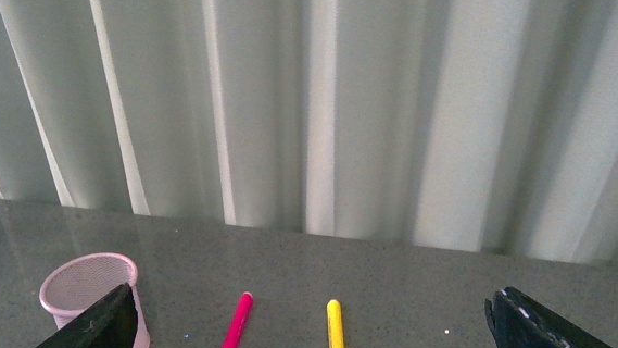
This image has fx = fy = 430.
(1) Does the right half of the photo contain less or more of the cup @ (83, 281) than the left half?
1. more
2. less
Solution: 2
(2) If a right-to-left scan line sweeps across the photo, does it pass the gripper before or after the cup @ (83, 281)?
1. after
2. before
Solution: 2
